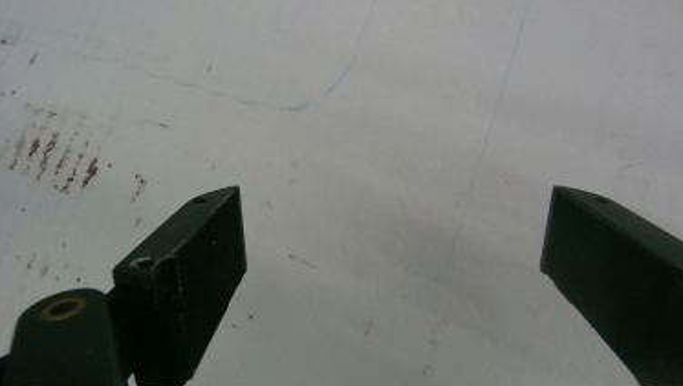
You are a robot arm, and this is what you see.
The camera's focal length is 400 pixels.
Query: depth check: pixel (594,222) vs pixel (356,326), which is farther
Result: pixel (356,326)
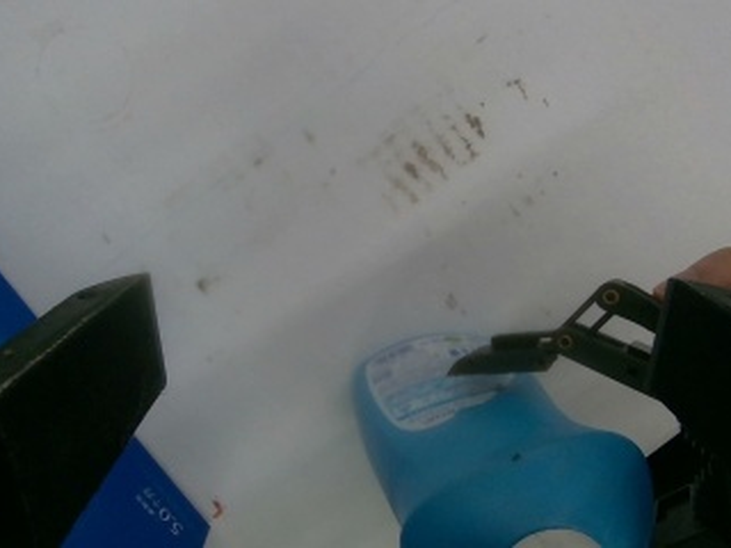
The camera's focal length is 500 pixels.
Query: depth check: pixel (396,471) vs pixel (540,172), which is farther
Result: pixel (540,172)
